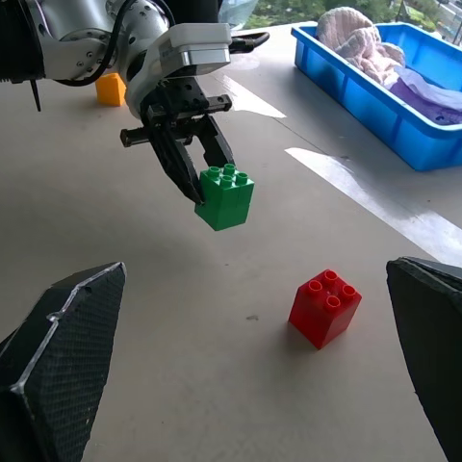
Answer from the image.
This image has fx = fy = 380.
width across the green brick located at (226, 187) - 3.5 cm
depth reading for the red cube located at (324, 305) - 23.0 cm
estimated width of the red cube located at (324, 305) - 4.4 cm
true distance the green brick located at (226, 187) to the red cube located at (324, 305) - 10.5 cm
depth at the green brick located at (226, 187) - 27.2 cm
